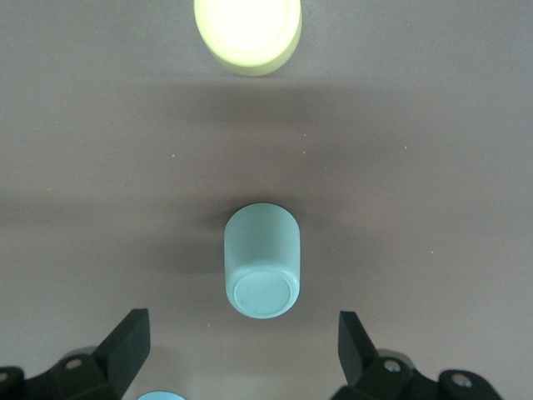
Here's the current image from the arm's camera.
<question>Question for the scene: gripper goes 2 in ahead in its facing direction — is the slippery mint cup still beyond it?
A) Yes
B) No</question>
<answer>A</answer>
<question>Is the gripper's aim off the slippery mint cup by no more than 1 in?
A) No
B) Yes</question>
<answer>B</answer>
